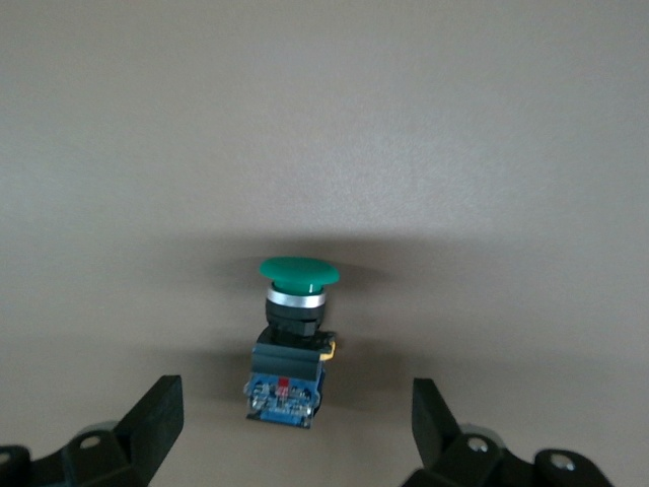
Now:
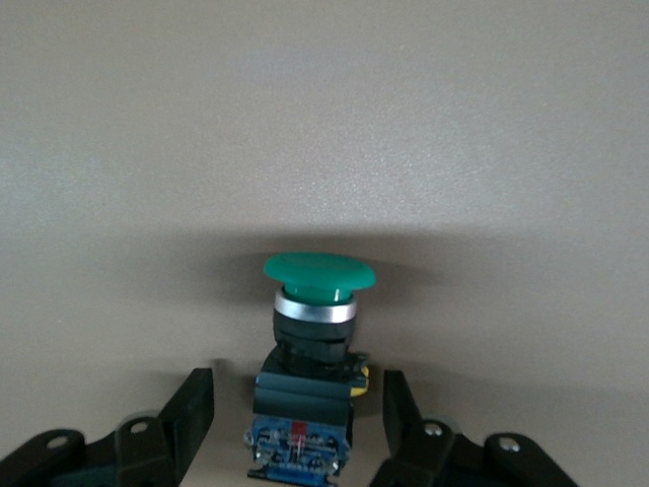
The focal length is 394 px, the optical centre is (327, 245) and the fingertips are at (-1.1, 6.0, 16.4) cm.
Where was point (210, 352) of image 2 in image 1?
[217, 331]
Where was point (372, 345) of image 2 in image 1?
[339, 325]
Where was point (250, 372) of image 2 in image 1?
[249, 344]
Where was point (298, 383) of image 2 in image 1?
[283, 350]
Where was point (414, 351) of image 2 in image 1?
[371, 330]
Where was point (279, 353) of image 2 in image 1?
[269, 330]
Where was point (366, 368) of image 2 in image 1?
[333, 342]
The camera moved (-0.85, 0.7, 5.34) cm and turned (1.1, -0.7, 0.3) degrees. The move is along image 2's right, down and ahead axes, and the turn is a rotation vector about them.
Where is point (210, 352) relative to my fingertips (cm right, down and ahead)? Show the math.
Same point in image 1: (217, 331)
Lens distortion: small
Corrected for the turn = (217, 331) rotated by (-1.1, 0.7, -0.3) degrees = (222, 339)
Shift in y = 339 - 352 = -13 px
Pixels from centre = 339 - 245 = 94 px
Depth = (focal length * move down - pixels from centre * move ahead) / shift = (394 * 0.7 - 94 * 5.34) / (-13) = (275.8 - 501.96) / (-13) = -226.16 / (-13) = 17.4 cm
Right of the camera = (x - centre x) * depth / focal length = (210 - 327) * 17.4 / 394 = -5.2 cm
Down from the camera = (y - centre y) * depth / focal length = (352 - 245) * 17.4 / 394 = 4.7 cm
From the fingertips = (right, down, depth) - fingertips = (-5.2, 4.7, 17.4) - (-1.1, 6.0, 16.4) = (-4.1, -1.3, 1.0) cm
Between the fingers? maybe
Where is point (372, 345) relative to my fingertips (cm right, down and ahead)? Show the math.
Same point in image 1: (339, 325)
Lens distortion: small
Corrected for the turn = (339, 325) rotated by (-1.1, 0.7, -0.3) degrees = (344, 333)
Shift in x = 344 - 372 = -28 px
Pixels from centre = 344 - 327 = 17 px
Depth = (focal length * move right - pixels from centre * move ahead) / shift = (394 * (-0.85) - 17 * 5.34) / (-28) = (-334.9 - 90.78) / (-28) = -425.68 / (-28) = 15.2 cm
Right of the camera = (x - centre x) * depth / focal length = (372 - 327) * 15.2 / 394 = 1.7 cm
Down from the camera = (y - centre y) * depth / focal length = (345 - 245) * 15.2 / 394 = 3.9 cm
From the fingertips = (right, down, depth) - fingertips = (1.7, 3.9, 15.2) - (-1.1, 6.0, 16.4) = (2.8, -2.1, -1.2) cm
Between the fingers? no
